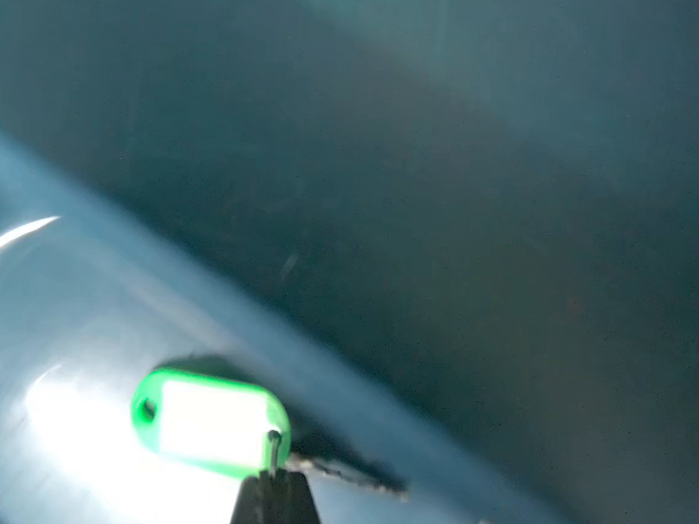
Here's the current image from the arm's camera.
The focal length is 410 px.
Q: Where along the depth axis is point x=109, y=131, counting from the camera, in mm?
A: approximately 109mm
Q: Tell me the distance from the viewpoint to point x=276, y=475. [mm]
A: approximately 88mm
Q: What's the range from the camera to point x=582, y=435, in mm?
A: approximately 126mm
Q: Compute the depth of point x=392, y=124 in camera coordinates. [mm]
A: approximately 119mm
